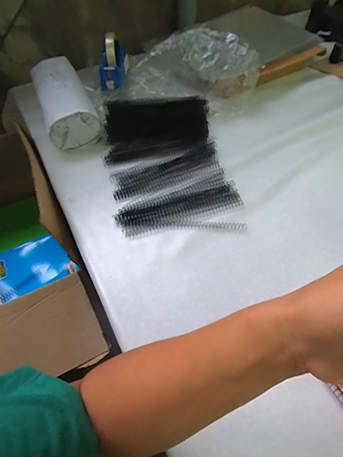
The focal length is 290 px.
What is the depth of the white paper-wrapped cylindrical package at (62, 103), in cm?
66.4
